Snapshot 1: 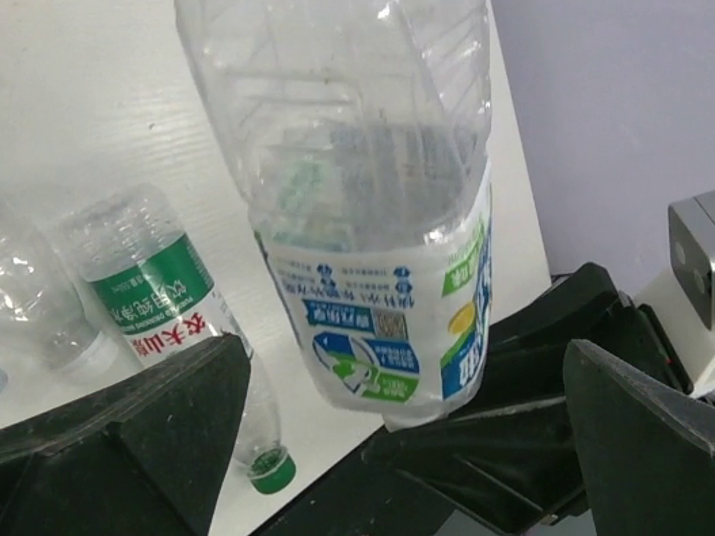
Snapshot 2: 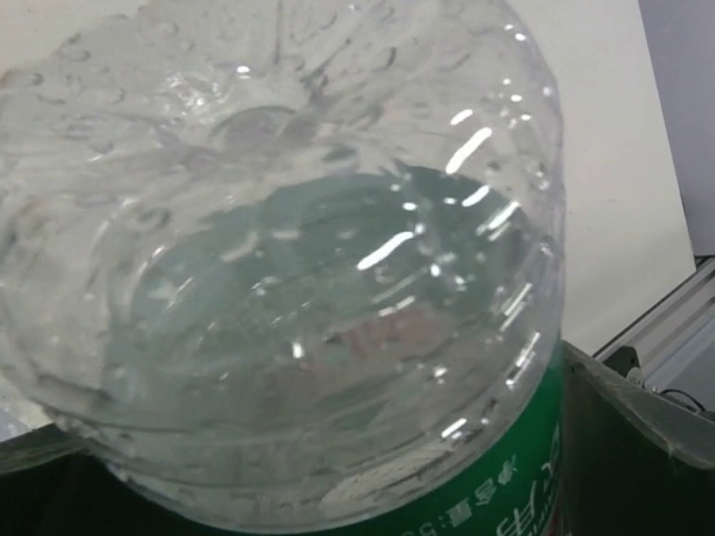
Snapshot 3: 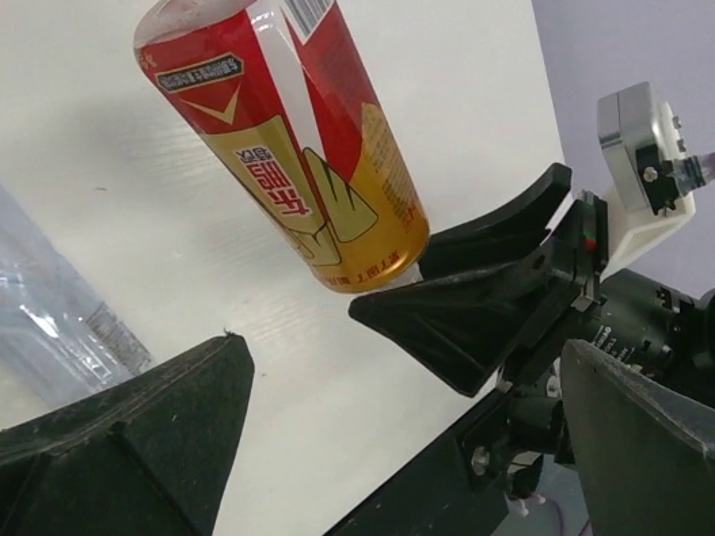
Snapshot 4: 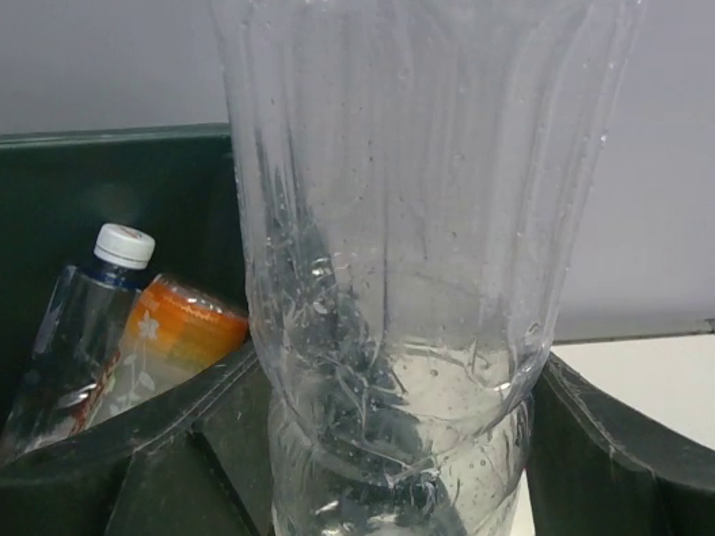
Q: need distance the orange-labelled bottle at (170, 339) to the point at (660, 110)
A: It's about 448 mm.
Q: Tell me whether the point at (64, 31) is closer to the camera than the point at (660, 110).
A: yes
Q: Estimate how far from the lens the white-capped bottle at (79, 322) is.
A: The camera is 373 mm from the white-capped bottle at (79, 322).
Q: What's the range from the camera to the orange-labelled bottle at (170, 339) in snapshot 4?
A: Depth: 341 mm.
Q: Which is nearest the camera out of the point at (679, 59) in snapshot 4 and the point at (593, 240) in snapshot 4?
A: The point at (679, 59) in snapshot 4 is nearer the lens.
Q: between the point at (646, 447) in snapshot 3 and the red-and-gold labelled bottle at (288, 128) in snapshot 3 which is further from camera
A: That would be the red-and-gold labelled bottle at (288, 128) in snapshot 3.
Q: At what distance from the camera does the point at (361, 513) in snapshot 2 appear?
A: Depth: 81 mm.
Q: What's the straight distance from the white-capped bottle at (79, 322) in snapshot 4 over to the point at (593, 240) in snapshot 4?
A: ~538 mm
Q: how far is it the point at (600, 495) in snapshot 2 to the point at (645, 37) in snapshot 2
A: Roughly 632 mm in a straight line.
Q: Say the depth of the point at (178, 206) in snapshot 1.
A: Looks like 428 mm.
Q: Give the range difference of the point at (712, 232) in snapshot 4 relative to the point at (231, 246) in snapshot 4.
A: It's 297 mm farther away.
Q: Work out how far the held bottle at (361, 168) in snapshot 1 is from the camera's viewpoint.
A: Looks like 143 mm.
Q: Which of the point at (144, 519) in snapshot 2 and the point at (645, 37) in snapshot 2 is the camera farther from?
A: The point at (645, 37) in snapshot 2 is more distant.
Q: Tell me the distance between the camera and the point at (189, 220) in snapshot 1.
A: The camera is 433 mm from the point at (189, 220) in snapshot 1.
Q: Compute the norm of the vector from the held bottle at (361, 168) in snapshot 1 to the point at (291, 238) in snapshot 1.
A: Around 28 mm.
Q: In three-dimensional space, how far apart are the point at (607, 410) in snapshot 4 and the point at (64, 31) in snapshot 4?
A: Approximately 372 mm.
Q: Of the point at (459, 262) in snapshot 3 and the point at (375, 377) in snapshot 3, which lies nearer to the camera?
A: The point at (459, 262) in snapshot 3 is in front.
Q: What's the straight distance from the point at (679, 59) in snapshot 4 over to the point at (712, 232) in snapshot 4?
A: My estimate is 341 mm.
